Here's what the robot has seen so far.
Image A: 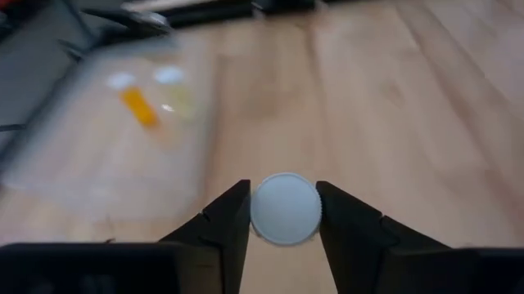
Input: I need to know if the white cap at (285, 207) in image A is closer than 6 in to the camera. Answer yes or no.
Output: yes
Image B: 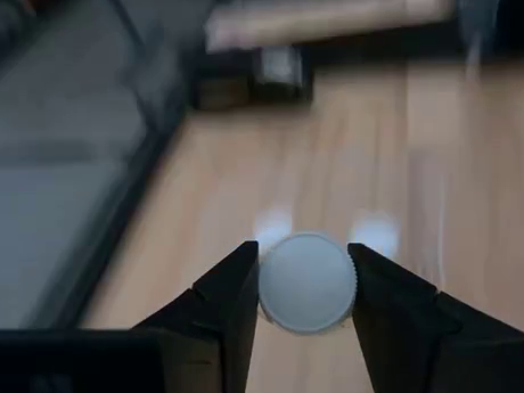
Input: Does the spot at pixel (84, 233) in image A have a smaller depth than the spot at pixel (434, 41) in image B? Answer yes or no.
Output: yes
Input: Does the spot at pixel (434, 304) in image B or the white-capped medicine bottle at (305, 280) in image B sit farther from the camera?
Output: the white-capped medicine bottle at (305, 280) in image B
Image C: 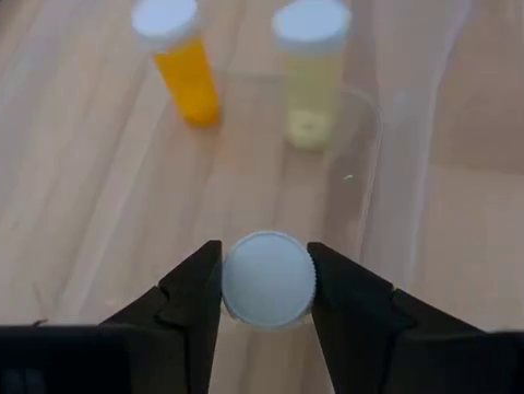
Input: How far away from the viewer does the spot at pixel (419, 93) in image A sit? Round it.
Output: approx. 12 in
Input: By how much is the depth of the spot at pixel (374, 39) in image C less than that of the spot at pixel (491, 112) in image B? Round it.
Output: 4 in
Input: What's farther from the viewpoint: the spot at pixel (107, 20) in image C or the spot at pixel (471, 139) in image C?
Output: the spot at pixel (107, 20) in image C
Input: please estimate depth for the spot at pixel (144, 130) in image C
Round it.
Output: approx. 8 in
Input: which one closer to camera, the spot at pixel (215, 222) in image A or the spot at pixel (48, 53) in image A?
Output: the spot at pixel (215, 222) in image A
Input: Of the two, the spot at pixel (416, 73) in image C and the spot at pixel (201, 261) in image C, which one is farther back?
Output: the spot at pixel (416, 73) in image C
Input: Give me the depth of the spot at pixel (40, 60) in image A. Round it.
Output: approx. 102 in
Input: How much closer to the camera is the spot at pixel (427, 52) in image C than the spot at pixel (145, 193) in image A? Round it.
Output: 3 in
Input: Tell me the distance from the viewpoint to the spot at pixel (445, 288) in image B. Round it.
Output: approx. 9 in
